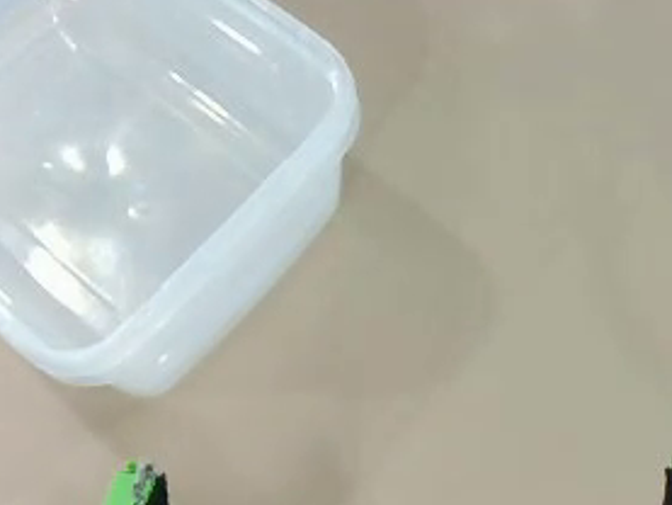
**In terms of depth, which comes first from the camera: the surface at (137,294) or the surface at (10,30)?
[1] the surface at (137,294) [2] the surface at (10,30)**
[1]

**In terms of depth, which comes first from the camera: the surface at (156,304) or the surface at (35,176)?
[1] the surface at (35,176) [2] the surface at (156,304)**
[2]

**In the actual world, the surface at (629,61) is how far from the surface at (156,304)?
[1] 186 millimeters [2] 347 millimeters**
[2]

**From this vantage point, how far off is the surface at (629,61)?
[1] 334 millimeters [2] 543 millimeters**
[2]

